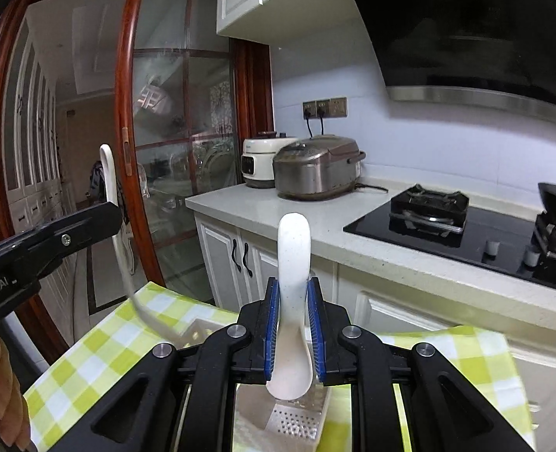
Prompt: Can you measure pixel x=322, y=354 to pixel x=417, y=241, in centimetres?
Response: The distance is about 47.7 cm.

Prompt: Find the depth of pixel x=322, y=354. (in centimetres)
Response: 7.2 cm, roughly.

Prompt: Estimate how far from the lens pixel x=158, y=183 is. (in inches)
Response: I'd estimate 42.5 in.

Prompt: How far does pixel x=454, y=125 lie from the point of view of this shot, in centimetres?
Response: About 65.4 cm.

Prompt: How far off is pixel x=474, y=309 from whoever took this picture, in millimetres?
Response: The depth is 301 mm.

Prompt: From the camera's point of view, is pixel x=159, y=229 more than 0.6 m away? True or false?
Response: true

